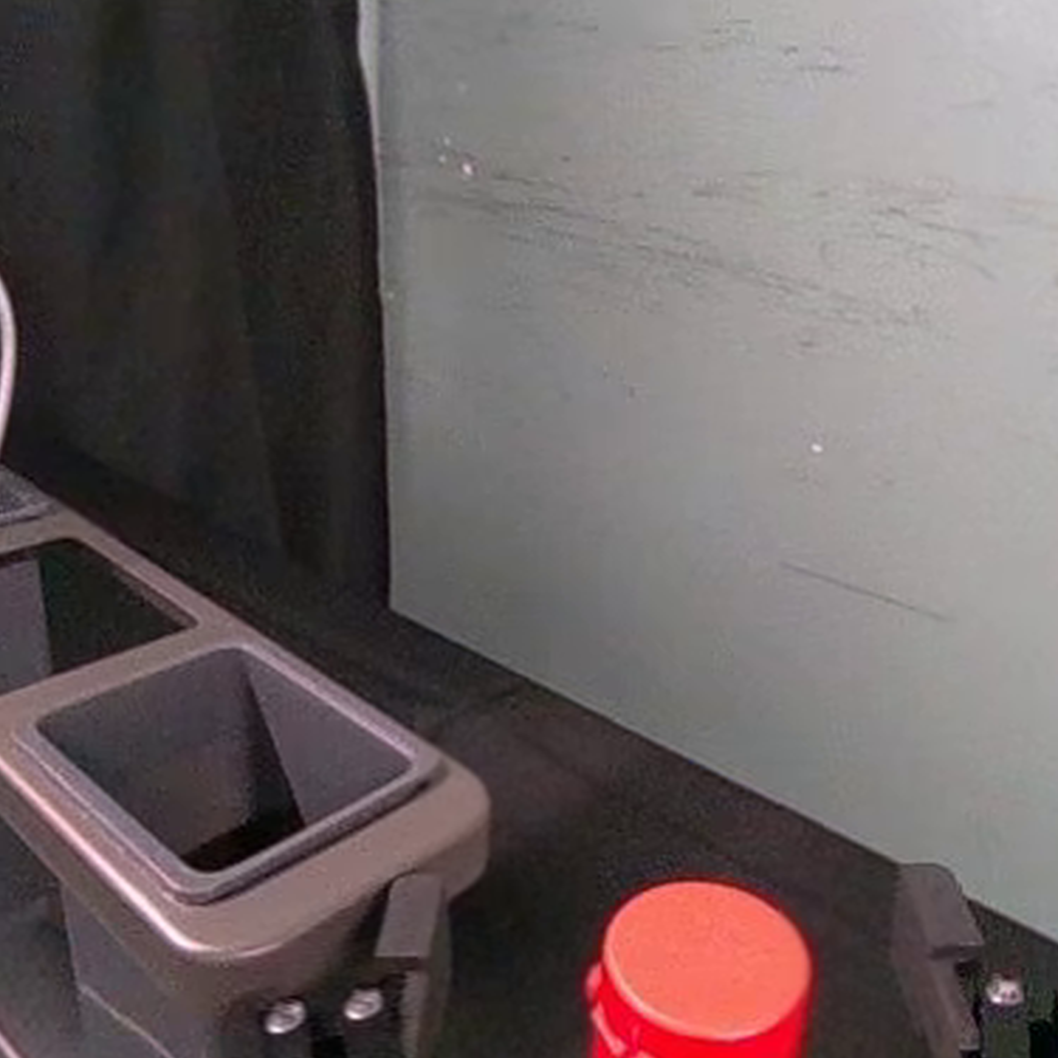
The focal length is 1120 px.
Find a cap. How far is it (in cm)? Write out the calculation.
Pixel: (703, 1005)
Opposite edges: (586, 1002), (808, 1022)
Span in pixels = sqrt((808 - 586)**2 + (1022 - 1002)**2) = 223 px
Physical span ~ 3.1 cm
Distance from the camera = focal length * physical span / span in pixels = 1120 * 3.1 / 223 = 15.6 cm
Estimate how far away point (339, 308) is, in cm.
92.0
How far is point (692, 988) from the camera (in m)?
0.15
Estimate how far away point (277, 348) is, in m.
0.94
